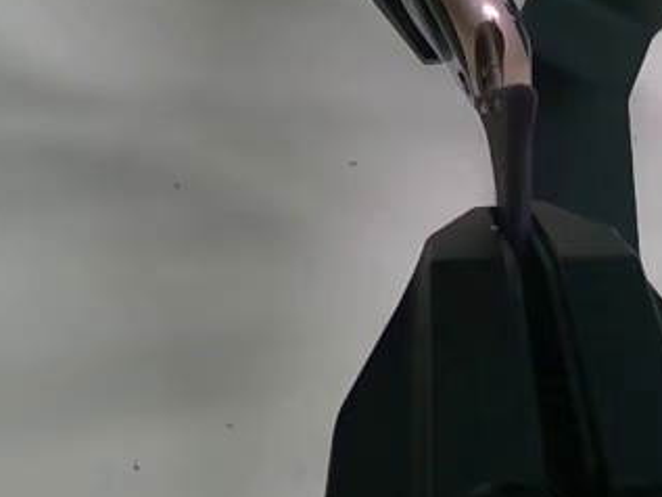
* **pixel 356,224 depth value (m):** 0.206
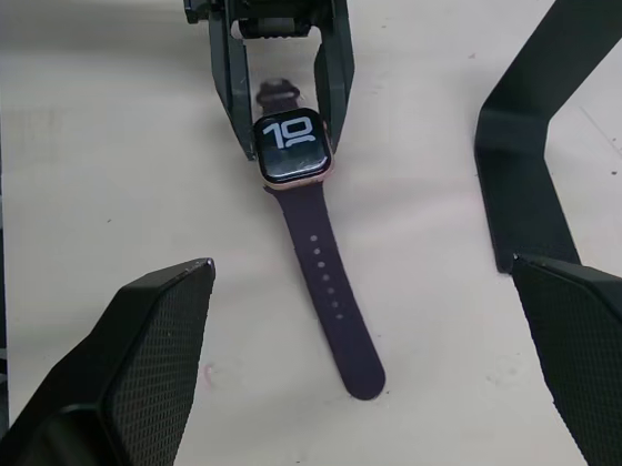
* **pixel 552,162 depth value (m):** 0.296
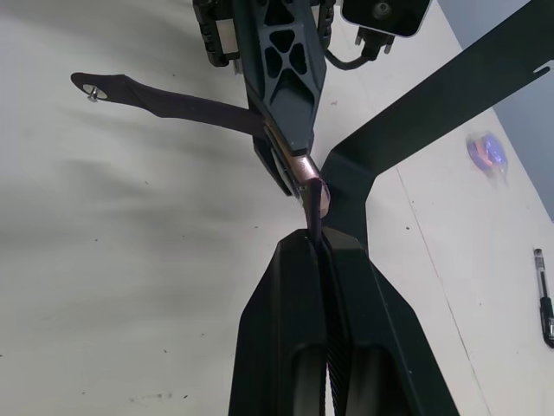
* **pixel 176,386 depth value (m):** 0.154
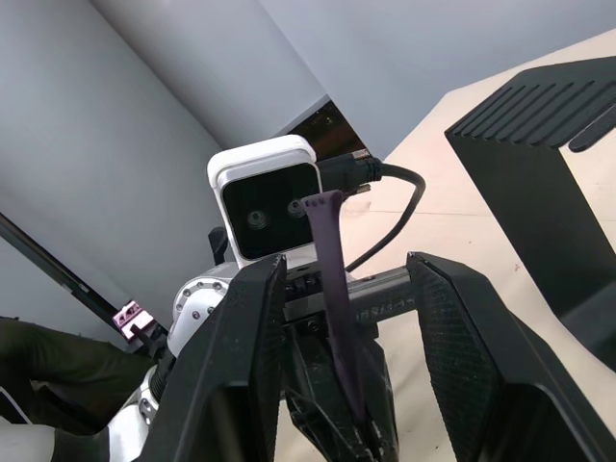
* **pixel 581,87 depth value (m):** 0.134
